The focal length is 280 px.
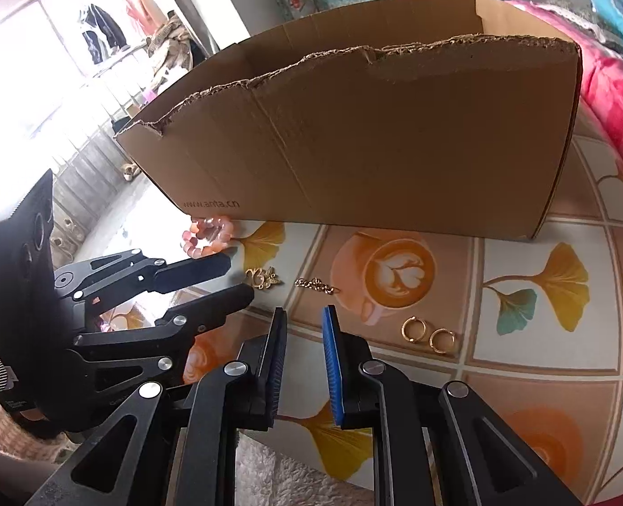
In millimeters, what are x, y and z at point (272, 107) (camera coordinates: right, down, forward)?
(-18, -67, 113)

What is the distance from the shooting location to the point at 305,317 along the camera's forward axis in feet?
0.50

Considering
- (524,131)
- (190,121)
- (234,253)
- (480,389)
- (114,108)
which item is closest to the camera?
(524,131)

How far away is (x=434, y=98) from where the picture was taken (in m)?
0.08

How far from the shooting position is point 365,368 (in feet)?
0.27

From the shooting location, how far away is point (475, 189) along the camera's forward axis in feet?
0.37

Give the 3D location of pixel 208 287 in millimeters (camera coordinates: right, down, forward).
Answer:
(-77, 26, 195)

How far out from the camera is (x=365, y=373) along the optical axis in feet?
0.26

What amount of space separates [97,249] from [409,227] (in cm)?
207.9

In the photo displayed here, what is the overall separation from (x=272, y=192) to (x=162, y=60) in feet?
6.98

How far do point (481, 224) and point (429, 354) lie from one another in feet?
0.25

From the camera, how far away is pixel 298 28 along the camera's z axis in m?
0.24

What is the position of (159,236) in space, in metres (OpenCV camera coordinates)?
(-0.165, -0.017, 0.265)

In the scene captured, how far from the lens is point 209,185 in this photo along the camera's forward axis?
0.19 m

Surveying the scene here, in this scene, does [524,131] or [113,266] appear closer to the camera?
[524,131]

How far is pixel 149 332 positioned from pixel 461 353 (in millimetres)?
151

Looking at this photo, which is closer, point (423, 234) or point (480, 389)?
point (480, 389)

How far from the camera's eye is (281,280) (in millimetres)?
175

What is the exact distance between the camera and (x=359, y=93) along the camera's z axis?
0.308ft

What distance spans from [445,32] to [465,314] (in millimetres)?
274

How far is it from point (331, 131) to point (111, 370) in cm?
15.0

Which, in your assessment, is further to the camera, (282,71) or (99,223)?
(99,223)

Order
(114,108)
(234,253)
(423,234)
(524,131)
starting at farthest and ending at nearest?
(114,108), (234,253), (423,234), (524,131)
